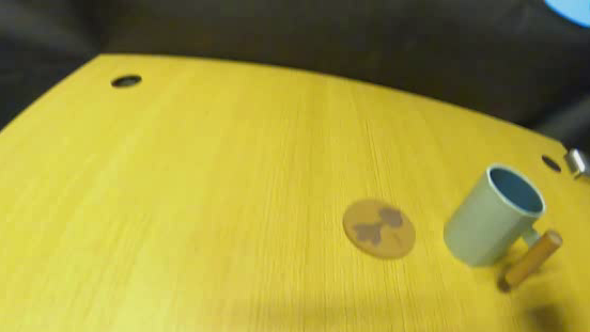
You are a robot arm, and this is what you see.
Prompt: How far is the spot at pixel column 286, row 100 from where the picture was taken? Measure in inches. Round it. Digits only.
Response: 20

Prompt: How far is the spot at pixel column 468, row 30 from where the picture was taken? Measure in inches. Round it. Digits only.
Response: 20

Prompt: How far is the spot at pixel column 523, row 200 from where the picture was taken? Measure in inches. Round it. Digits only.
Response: 12

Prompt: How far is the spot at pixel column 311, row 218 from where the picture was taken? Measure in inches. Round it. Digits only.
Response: 13

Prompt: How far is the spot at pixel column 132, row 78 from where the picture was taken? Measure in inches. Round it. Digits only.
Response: 20

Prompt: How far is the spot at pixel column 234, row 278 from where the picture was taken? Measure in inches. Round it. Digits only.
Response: 10

